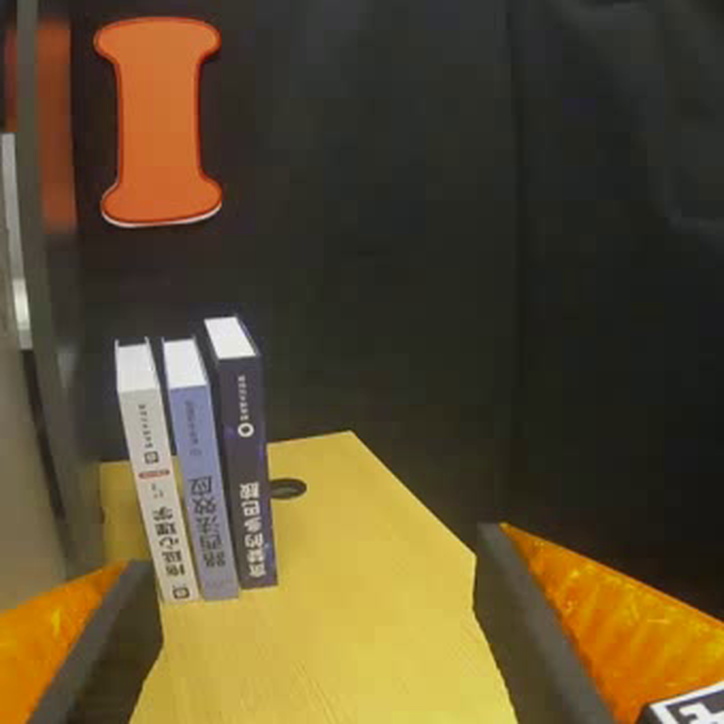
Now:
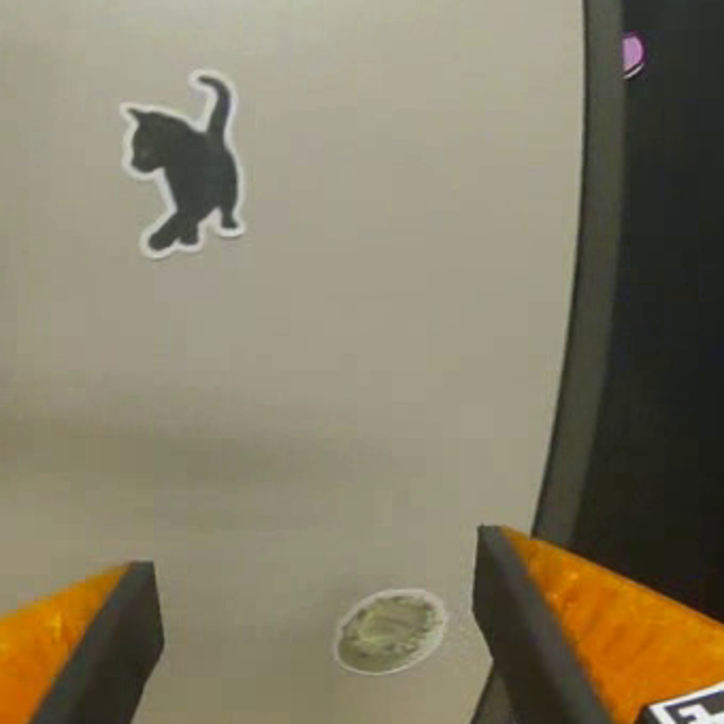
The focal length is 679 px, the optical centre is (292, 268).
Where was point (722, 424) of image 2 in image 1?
[478, 236]
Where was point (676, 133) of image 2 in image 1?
out of view
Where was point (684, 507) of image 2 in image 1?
[457, 317]
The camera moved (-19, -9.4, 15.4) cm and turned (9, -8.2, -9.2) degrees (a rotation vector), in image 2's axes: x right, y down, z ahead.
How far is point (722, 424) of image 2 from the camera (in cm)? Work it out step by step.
In image 1: (478, 236)
Lens distortion: too large to triangulate
Estimated depth: about 80.4 cm
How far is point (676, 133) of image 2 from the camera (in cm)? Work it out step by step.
In image 1: out of view, so can't triangulate
Estimated depth: about 79.8 cm
